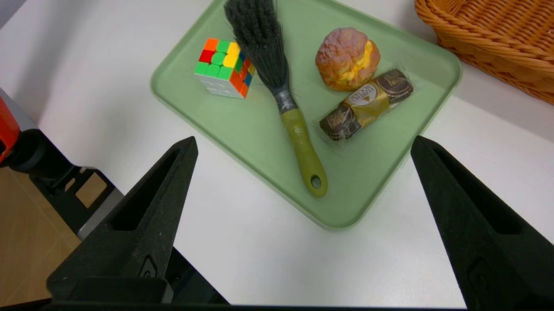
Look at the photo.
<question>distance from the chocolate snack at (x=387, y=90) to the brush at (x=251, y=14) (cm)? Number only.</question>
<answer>19.2</answer>
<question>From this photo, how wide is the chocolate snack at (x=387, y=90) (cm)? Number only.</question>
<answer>4.2</answer>
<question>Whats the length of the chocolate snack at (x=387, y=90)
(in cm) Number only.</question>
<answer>11.5</answer>
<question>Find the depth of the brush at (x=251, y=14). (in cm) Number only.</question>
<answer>35.1</answer>
